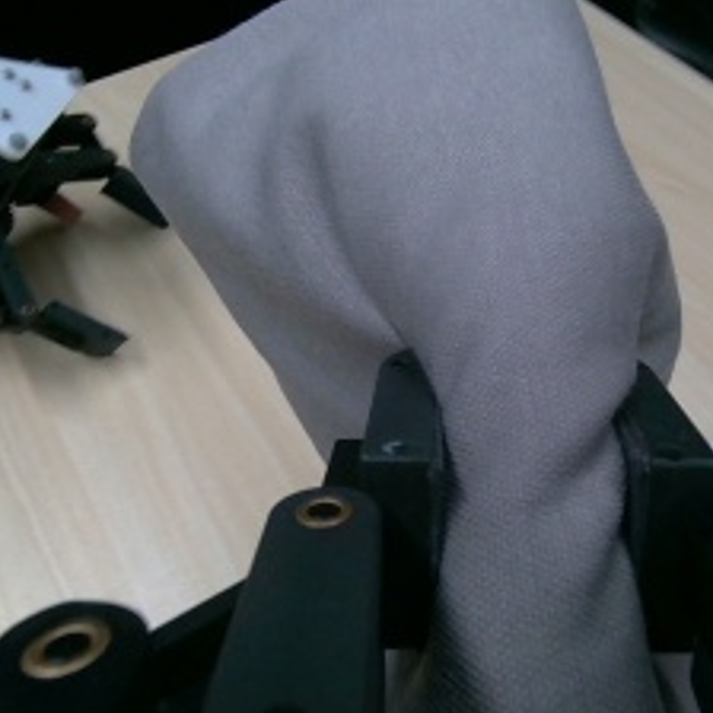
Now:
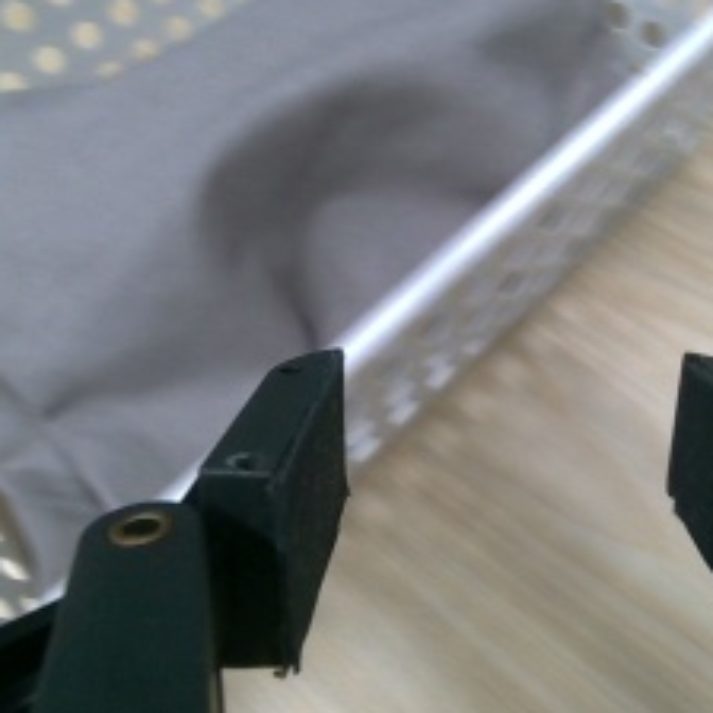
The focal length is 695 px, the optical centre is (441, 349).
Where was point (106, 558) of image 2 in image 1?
on the gripper
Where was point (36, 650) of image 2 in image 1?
on the gripper
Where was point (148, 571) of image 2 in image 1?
on the gripper
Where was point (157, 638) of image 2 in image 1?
on the gripper
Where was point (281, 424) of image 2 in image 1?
on the gripper
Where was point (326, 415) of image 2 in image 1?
on the gripper
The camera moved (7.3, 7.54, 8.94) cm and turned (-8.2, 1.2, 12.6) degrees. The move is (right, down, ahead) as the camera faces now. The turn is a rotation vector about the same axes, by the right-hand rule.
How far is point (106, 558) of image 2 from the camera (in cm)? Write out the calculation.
In image 1: it moves with the camera, so can't triangulate
Depth by eye ≈ 6.1 cm
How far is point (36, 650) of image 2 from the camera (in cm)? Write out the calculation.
In image 1: it moves with the camera, so can't triangulate
Depth by eye ≈ 6.3 cm
